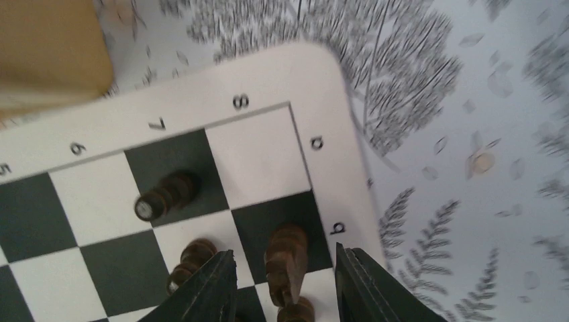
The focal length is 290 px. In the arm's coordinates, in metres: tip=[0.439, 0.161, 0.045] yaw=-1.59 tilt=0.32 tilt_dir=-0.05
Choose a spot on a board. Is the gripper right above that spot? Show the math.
Board: pixel (194, 100)
Going straight down, the gripper lands at: (291, 252)
Offset right in the picture ≈ -0.039 m
Offset up in the picture ≈ 0.057 m
Picture right, in the arm's axes = (cos(yaw), sin(yaw)) = (cos(-1.59), sin(-1.59)) = (-0.019, -1.000)
Picture up, in the arm's axes = (-sin(yaw), cos(yaw)) = (1.000, -0.019)
Move = offset right × picture right + offset up × picture up = -0.039 × (-0.019, -1.000) + 0.057 × (1.000, -0.019) = (0.058, 0.038) m
Target = tip + move = (0.439, 0.161) + (0.058, 0.038) = (0.497, 0.199) m
Distance to move = √(0.058² + 0.038²) = 0.069 m
Lined up (within 0.02 m)? 0.069 ≥ 0.02, so no
